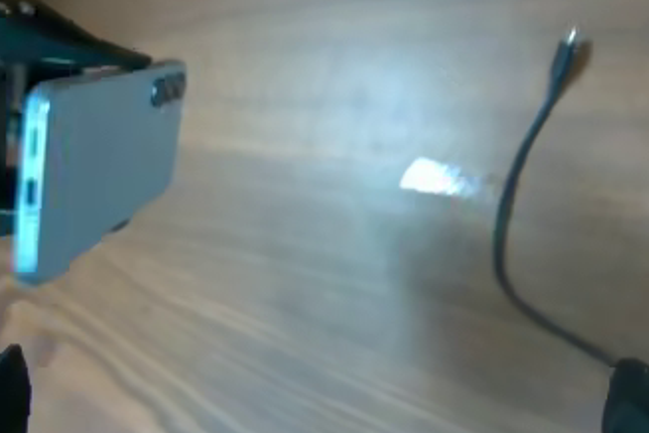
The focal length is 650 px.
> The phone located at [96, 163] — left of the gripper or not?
Yes
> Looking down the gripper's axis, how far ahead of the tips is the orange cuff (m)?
No orange cuff visible
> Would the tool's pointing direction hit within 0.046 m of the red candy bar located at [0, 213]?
Red candy bar not found
